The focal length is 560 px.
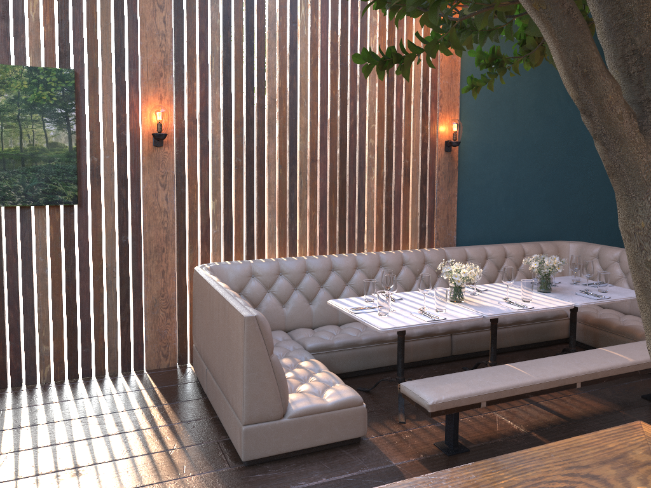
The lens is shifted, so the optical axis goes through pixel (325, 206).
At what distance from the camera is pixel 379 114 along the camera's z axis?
520 cm

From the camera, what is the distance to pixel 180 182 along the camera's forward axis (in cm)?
453

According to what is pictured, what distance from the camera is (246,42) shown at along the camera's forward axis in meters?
4.65

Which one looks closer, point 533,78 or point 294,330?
point 294,330

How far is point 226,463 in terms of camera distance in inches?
123

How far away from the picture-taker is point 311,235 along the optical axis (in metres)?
5.02

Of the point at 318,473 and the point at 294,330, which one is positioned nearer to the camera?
the point at 318,473

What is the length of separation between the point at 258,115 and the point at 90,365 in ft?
7.85

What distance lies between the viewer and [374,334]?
4.49 meters

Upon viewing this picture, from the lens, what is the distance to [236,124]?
4675 mm

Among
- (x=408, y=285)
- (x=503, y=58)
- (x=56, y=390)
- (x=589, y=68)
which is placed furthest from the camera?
(x=408, y=285)

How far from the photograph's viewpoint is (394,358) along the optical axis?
14.8 feet

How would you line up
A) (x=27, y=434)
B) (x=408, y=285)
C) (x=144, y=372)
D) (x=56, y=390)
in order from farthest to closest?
(x=408, y=285), (x=144, y=372), (x=56, y=390), (x=27, y=434)

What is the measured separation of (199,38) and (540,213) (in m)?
3.98

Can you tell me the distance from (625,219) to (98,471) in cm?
333

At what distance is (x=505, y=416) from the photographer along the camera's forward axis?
3742 mm

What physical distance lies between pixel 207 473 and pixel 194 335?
1.39 metres

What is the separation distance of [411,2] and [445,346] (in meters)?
4.32

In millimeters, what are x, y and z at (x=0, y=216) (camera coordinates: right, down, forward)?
(-2331, 74, 4039)

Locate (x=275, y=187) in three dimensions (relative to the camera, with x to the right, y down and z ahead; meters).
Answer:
(-0.43, -0.16, 4.85)

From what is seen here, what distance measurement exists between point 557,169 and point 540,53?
5213mm

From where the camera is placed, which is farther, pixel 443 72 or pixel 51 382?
pixel 443 72

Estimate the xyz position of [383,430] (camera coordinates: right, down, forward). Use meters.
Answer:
(0.37, 1.41, 3.53)
